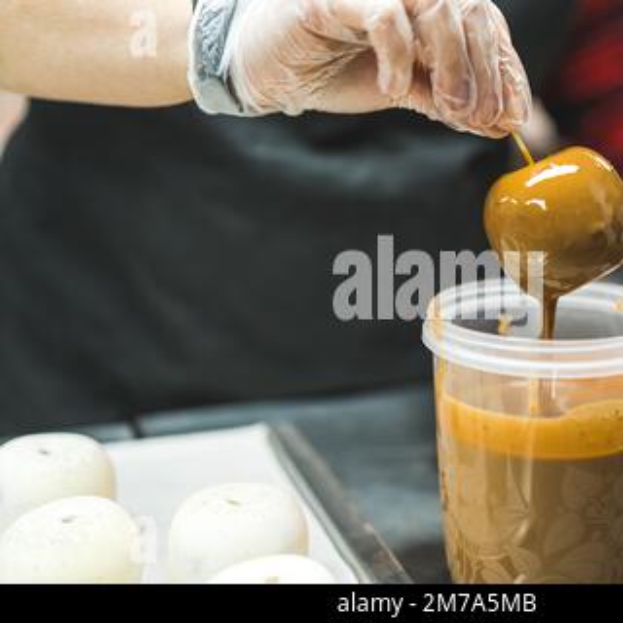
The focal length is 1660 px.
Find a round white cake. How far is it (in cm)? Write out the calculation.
Location: (232, 530)
Edges: (168, 548), (300, 511)
Apparent size = sqrt((300 - 168)^2 + (548 - 511)^2) = 137 px
Real size ≈ 6.8 cm
Distance from the camera = focal length * real size / apparent size = 1660 * 6.8 / 137 = 82.4 cm
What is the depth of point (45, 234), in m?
1.207
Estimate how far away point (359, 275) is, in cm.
116.6
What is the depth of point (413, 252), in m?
1.194
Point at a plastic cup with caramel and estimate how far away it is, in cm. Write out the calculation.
Location: (548, 429)
Edges: (540, 581), (567, 296)
Apparent size = sqrt((567 - 540)^2 + (581 - 296)^2) = 286 px
Real size ≈ 14.0 cm
Distance from the camera = focal length * real size / apparent size = 1660 * 14.0 / 286 = 81.3 cm
